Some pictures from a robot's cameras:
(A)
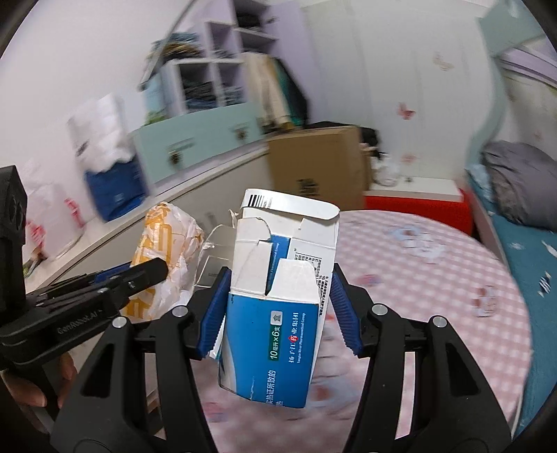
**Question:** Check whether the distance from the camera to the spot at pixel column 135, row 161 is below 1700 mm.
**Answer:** Yep.

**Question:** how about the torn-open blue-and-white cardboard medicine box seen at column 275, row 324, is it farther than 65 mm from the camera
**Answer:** Yep.

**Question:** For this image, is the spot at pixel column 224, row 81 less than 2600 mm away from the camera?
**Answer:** Yep.

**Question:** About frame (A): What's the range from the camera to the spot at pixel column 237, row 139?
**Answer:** Approx. 1105 mm.

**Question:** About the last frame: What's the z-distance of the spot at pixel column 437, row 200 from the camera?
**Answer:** Approx. 1093 mm.

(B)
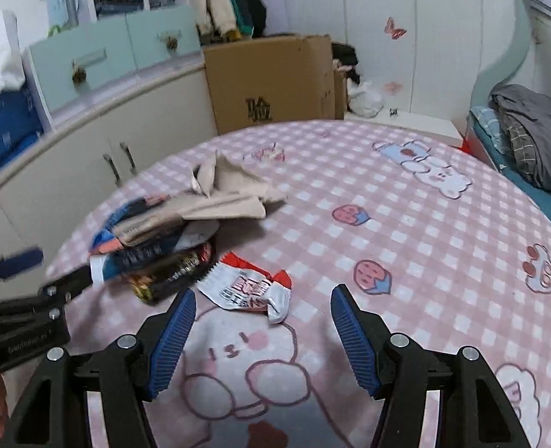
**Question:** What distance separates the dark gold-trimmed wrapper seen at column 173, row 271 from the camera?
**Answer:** Approx. 170 mm.

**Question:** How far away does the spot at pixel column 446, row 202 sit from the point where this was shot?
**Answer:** Approx. 218 mm.

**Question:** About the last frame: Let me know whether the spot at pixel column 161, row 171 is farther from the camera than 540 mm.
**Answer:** Nope.

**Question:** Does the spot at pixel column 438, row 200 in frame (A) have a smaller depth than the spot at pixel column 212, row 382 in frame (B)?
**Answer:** Nope.

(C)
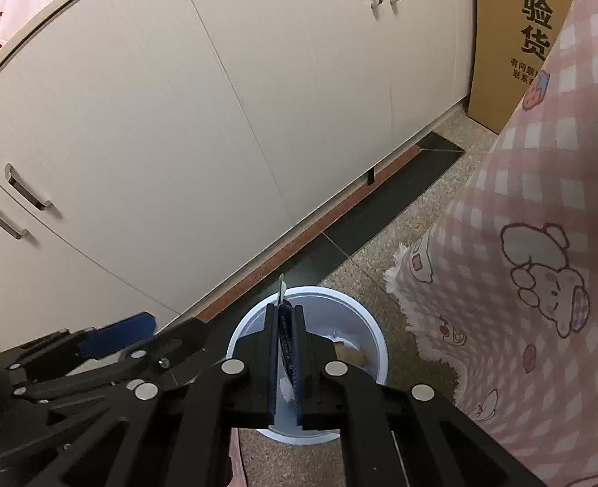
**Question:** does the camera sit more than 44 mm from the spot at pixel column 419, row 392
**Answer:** Yep.

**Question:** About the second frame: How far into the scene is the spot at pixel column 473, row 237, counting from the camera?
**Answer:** Approx. 181 mm.

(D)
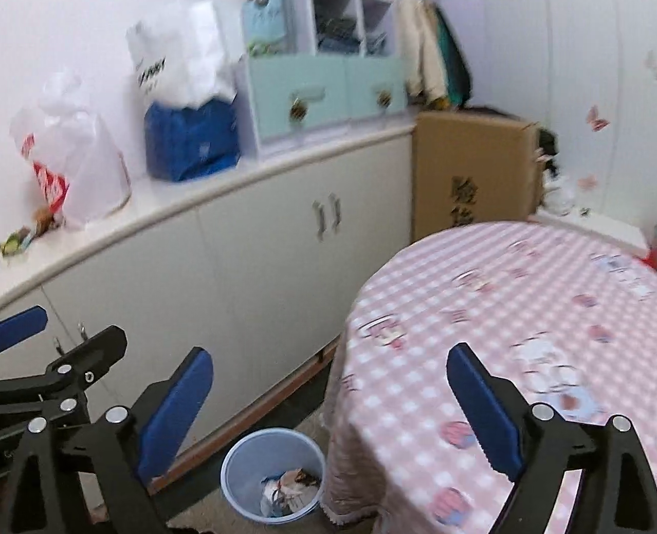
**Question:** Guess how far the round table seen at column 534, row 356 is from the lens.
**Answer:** Approx. 273 mm.

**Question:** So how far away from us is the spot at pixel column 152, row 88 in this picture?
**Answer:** Approx. 654 mm.

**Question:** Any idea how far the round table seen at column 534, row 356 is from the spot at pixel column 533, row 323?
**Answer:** Approx. 55 mm.

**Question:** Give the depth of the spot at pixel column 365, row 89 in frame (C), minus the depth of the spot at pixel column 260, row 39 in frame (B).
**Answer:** -236 mm.

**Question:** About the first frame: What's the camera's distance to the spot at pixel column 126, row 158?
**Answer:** Approx. 661 mm.

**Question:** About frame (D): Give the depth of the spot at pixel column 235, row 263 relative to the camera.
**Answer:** Approx. 764 mm.

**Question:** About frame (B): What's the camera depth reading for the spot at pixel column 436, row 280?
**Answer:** Approx. 159 mm.

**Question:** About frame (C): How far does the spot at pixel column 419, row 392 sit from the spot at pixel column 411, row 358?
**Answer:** Approx. 592 mm.

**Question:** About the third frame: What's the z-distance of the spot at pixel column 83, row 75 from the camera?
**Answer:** Approx. 223 mm.

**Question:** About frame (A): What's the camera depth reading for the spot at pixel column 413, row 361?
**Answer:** Approx. 161 mm.

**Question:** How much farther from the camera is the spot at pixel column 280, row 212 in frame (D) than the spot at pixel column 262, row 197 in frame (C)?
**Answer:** 226 mm.

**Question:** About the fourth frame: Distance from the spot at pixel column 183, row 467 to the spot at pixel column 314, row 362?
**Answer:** Approx. 623 mm.

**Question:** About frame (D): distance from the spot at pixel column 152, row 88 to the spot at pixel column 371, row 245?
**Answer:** Approx. 915 mm.

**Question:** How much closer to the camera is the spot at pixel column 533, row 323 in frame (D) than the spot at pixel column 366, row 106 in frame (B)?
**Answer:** 903 mm.

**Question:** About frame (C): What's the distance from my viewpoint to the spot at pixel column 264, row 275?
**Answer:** Approx. 766 mm.

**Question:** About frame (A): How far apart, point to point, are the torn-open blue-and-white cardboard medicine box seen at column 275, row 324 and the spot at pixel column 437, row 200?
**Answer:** Approx. 1429 mm.

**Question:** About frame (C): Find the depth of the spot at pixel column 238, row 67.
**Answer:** Approx. 364 mm.

